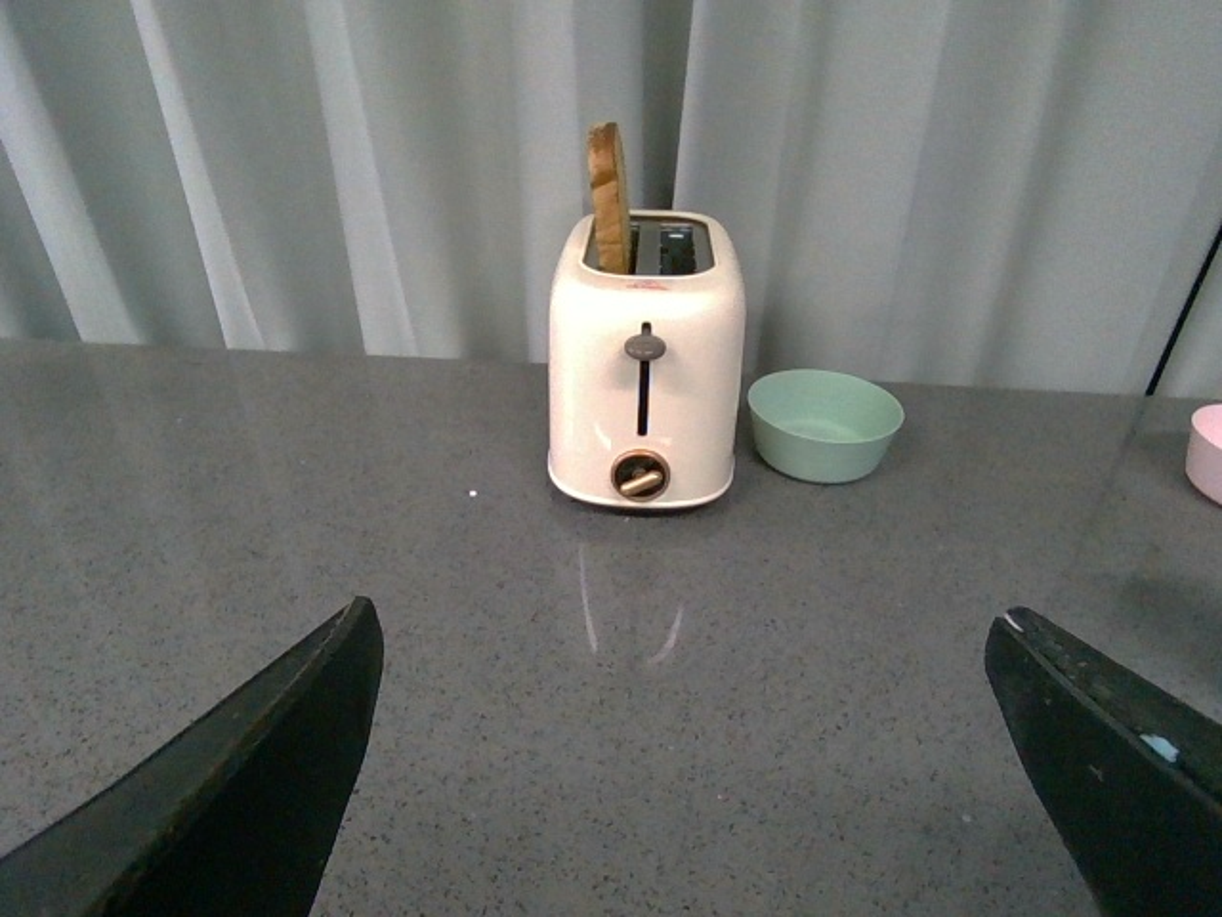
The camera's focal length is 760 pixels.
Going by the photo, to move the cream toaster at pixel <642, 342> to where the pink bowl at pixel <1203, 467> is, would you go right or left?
Right
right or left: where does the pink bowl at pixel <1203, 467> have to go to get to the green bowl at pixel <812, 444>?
Left
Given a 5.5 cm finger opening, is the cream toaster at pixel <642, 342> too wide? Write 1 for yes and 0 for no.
1
